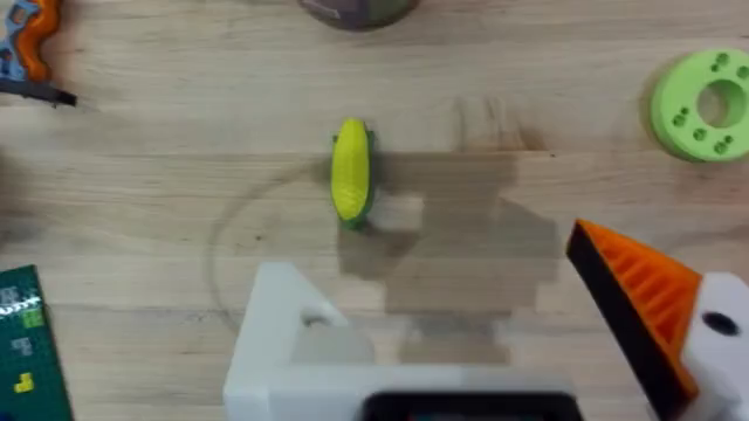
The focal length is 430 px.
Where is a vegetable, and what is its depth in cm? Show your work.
Position in the image: (351, 170)
Edge pixels: (352, 118), (352, 229)
Size in the image = 229 - 118 = 111 px
Real size ≈ 9.5 cm
Depth = focal length * real size / size in the image = 430 * 9.5 / 111 = 36.8 cm
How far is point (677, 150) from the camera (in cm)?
34.8
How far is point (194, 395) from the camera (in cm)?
39.6
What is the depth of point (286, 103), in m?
0.379
